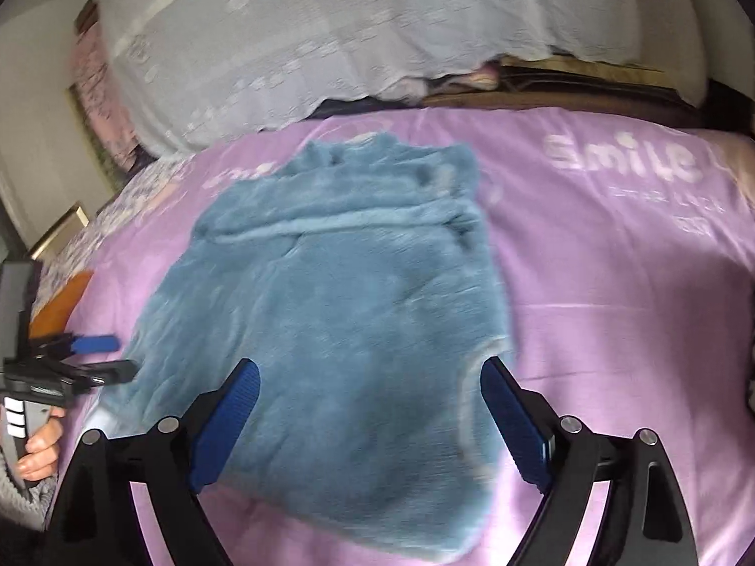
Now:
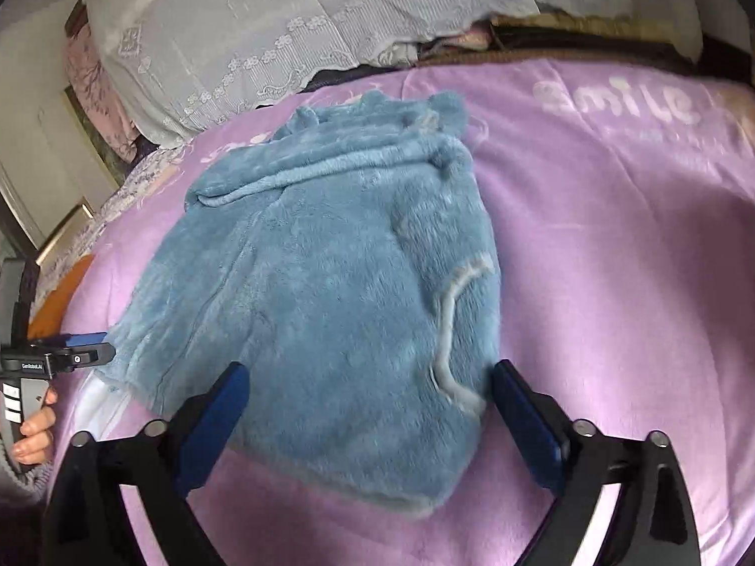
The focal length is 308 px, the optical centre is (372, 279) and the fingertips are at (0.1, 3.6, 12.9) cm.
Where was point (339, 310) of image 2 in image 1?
[359, 376]
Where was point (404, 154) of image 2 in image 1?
[423, 217]
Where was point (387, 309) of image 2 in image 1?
[407, 380]
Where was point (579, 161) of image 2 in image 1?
[586, 227]
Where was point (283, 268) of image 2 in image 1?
[300, 326]
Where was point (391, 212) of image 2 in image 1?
[411, 279]
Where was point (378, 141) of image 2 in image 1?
[397, 199]
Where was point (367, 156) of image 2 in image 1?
[386, 214]
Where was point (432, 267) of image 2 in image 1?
[452, 343]
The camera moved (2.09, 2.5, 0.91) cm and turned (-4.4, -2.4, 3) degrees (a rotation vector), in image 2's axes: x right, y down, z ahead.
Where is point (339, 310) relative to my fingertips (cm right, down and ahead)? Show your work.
Match in image 1: (359, 376)
Lens distortion: too large to triangulate
Depth ≈ 14.9 cm
Right of the camera = (x − centre x) × depth / focal length = (339 − 372) × 14.9 / 308 = -1.6 cm
Down from the camera = (y − centre y) × depth / focal length = (310 − 279) × 14.9 / 308 = 1.5 cm
Offset = (right, down, depth) − fingertips = (-1.6, 1.5, 14.9) − (0.1, 3.6, 12.9) = (-1.7, -2.1, 2.0) cm
Between the fingers? no
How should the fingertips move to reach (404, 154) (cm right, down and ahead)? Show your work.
Match in image 1: (423, 217)
Lens distortion: too large to triangulate
Depth ≈ 23.2 cm
Right of the camera ≈ 2.6 cm
Down from the camera ≈ -10.0 cm
Offset = (right, down, depth) − fingertips = (2.6, -10.0, 23.2) − (0.1, 3.6, 12.9) = (2.5, -13.6, 10.3) cm
Between the fingers? no
